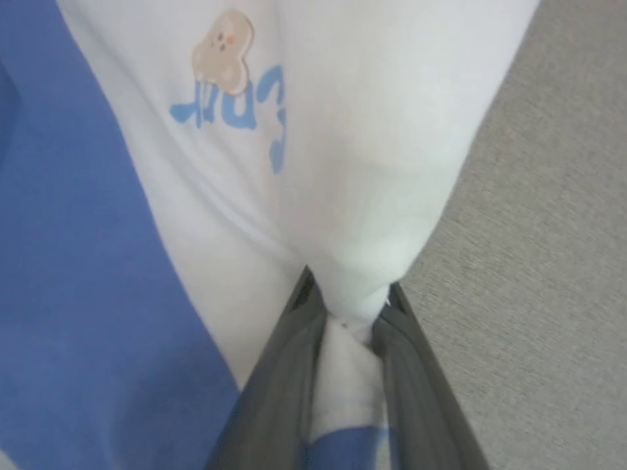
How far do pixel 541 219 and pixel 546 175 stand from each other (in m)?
0.021

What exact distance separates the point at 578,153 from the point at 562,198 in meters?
0.025

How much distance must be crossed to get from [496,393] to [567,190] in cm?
10.4

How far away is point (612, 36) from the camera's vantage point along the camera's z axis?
0.152 m

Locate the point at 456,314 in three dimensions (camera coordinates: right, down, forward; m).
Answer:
(0.066, 0.037, 0.145)

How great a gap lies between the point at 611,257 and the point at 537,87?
0.308 feet

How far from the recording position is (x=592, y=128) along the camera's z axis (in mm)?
149

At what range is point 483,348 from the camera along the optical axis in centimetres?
14.5

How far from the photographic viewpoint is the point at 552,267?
0.482 feet

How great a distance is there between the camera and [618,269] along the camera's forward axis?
0.150 meters

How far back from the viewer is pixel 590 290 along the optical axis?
14.8 cm

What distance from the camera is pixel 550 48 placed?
148mm

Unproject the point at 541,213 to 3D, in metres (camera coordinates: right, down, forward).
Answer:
(0.109, -0.010, 0.146)

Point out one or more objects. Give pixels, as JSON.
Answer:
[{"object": "garment", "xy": [374, 143]}]

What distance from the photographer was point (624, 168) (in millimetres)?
150
